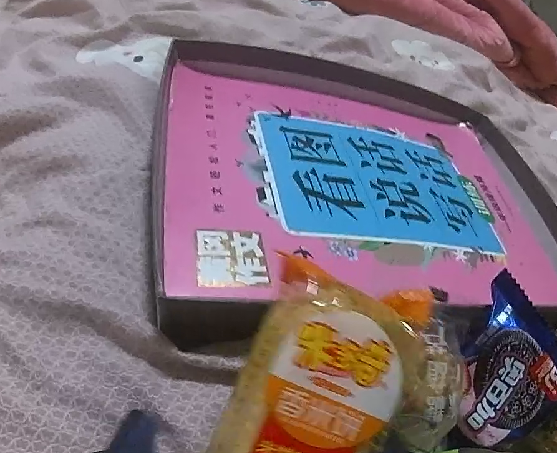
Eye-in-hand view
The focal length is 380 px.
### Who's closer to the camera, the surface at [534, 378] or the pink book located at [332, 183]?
The surface at [534, 378].

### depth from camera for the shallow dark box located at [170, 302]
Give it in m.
0.112 m.

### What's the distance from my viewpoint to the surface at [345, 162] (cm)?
24.6 cm.

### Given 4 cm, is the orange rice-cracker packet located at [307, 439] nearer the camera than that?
No.

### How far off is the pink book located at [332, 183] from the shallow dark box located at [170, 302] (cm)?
13.9 cm.

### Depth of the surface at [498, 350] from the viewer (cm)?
13.1 cm.

